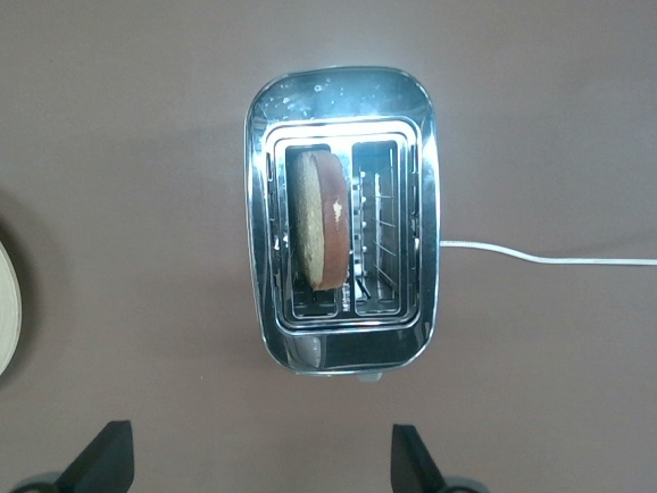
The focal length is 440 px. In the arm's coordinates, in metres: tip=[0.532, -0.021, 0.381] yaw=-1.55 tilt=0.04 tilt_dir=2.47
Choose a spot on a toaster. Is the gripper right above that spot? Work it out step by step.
Toaster: at (340, 97)
Going straight down, the gripper lands at: (287, 309)
Offset right in the image ~ 0.043 m
Offset up in the image ~ 0.166 m
Image right, in the arm's axes = (cos(yaw), sin(yaw)) = (cos(-1.55), sin(-1.55)) = (0.021, -1.000)
Image up, in the arm's axes = (-sin(yaw), cos(yaw)) = (1.000, 0.021)
Move = offset right * image right + offset up * image up = 0.043 * (0.021, -1.000) + 0.166 * (1.000, 0.021) = (0.167, -0.040) m
Goal = tip + move = (0.532, -0.021) + (0.167, -0.040) = (0.699, -0.061) m
Length of the move = sqrt(0.167**2 + (-0.040)**2) = 0.172 m
Lined up (within 0.02 m)? 0.172 >= 0.02, so no
